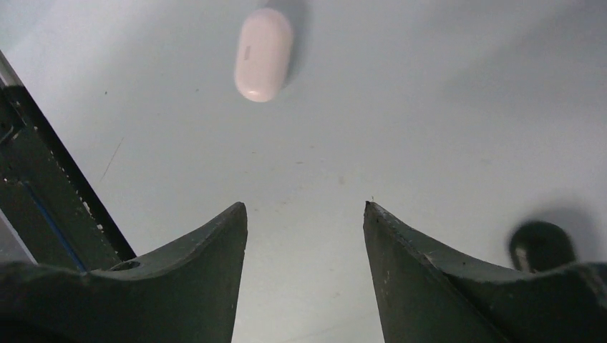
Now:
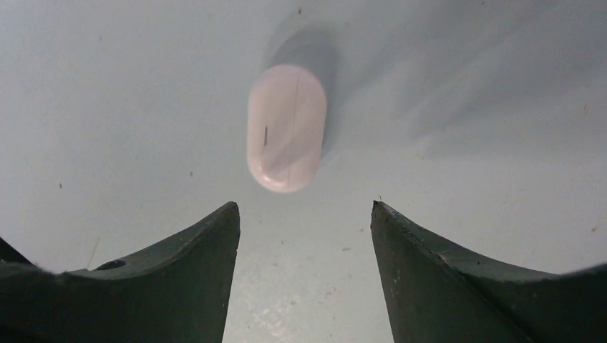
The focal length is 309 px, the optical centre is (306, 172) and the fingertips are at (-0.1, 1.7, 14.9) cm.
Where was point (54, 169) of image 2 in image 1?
[103, 78]
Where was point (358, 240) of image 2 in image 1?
[309, 154]
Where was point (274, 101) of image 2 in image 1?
[258, 30]
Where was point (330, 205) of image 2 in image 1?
[290, 117]
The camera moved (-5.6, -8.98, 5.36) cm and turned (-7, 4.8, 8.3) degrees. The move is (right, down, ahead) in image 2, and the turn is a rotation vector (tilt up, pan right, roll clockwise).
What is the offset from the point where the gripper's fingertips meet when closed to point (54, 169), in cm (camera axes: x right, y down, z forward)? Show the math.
Match in image 1: (103, 78)
Lens distortion: small
Corrected for the turn = (103, 78) rotated by (7, -4.8, -8.3) degrees = (38, 64)
Disparity in y = 64 − 169 = -105 px
Pixels from centre = 64 − 172 = -108 px
Depth = (focal length × move down − pixels from centre × move ahead) / disparity = (309 × (-8.98) − (-108) × 5.36) / (-105) = (-2774.82 − (-578.88)) / (-105) = -2195.94 / (-105) = 20.9 cm
Right of the camera ≈ -17.3 cm
Down from the camera ≈ -0.2 cm
From the fingertips = (right, down, depth) − fingertips = (-17.3, -0.2, 20.9) − (-0.1, 1.7, 14.9) = (-17.2, -1.9, 6.0) cm
Between the fingers? no
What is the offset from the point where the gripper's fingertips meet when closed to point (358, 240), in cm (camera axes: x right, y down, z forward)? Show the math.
Match in image 1: (309, 154)
Lens distortion: small
Corrected for the turn = (309, 154) rotated by (7, -4.8, -8.3) degrees = (278, 117)
Disparity in y = 117 − 240 = -123 px
Pixels from centre = 117 − 172 = -55 px
Depth = (focal length × move down − pixels from centre × move ahead) / disparity = (309 × (-8.98) − (-55) × 5.36) / (-123) = (-2774.82 − (-294.8)) / (-123) = -2480.02 / (-123) = 20.2 cm
Right of the camera = (x − centre x) × depth / focal length = (358 − 306) × 20.2 / 309 = 3.4 cm
Down from the camera = (y − centre y) × depth / focal length = (240 − 172) × 20.2 / 309 = 4.4 cm
From the fingertips = (right, down, depth) − fingertips = (3.4, 4.4, 20.2) − (-0.1, 1.7, 14.9) = (3.5, 2.7, 5.3) cm
Between the fingers? no
